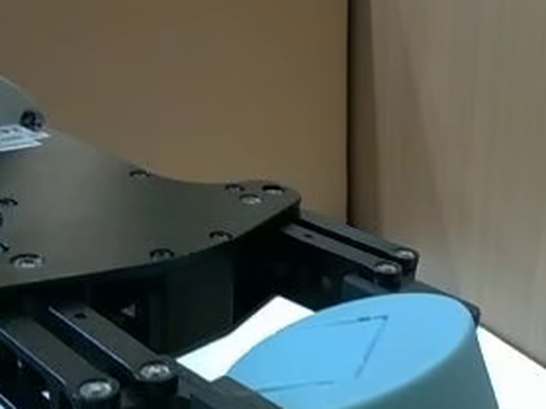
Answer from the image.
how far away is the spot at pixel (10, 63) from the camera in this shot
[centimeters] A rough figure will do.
78

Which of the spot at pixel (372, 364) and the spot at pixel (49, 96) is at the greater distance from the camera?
spot at pixel (49, 96)

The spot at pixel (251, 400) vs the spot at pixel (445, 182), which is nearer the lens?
spot at pixel (251, 400)

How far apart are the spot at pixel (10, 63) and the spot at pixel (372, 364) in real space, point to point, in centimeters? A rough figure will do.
71

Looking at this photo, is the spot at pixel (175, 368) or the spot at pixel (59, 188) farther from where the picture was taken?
spot at pixel (59, 188)

